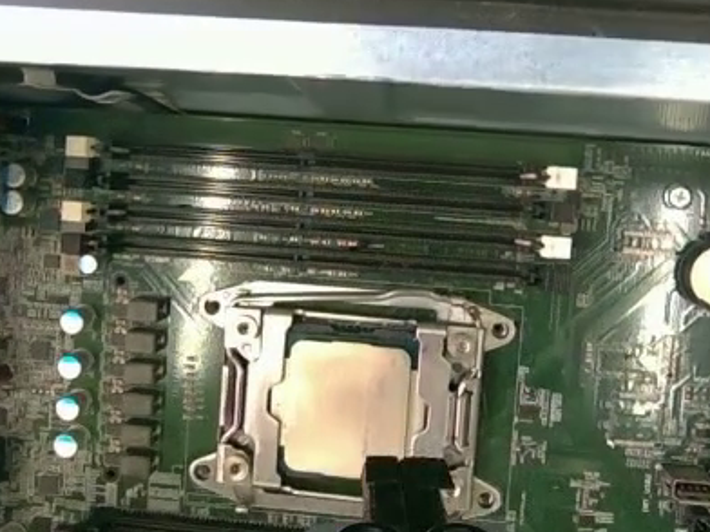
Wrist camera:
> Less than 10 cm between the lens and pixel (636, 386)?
nope
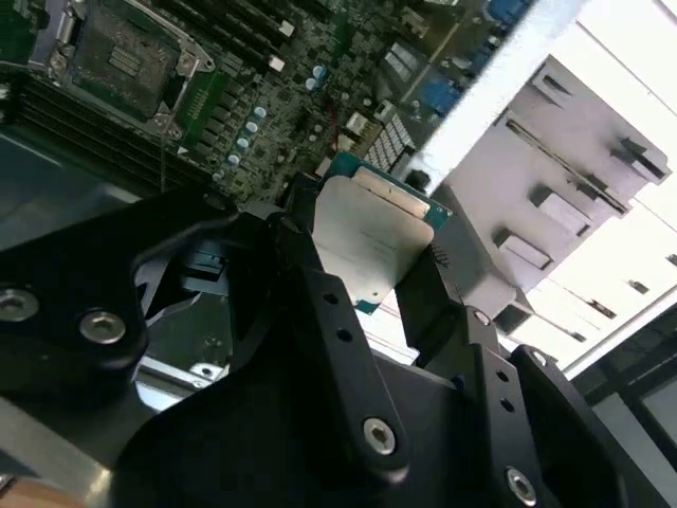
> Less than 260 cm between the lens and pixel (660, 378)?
yep
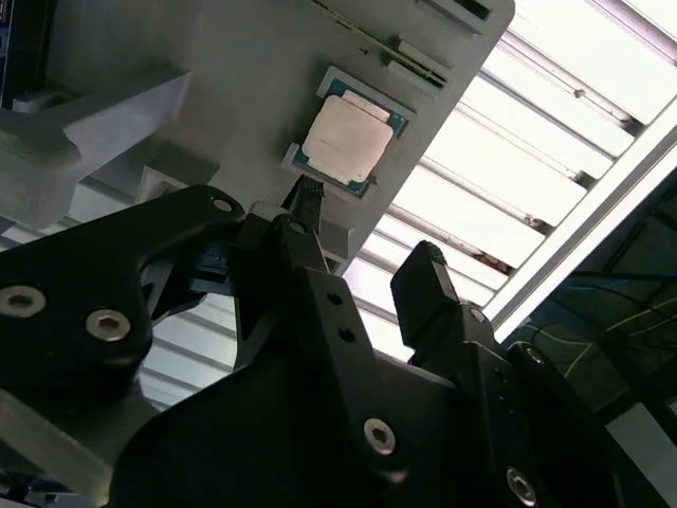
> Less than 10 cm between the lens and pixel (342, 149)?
nope
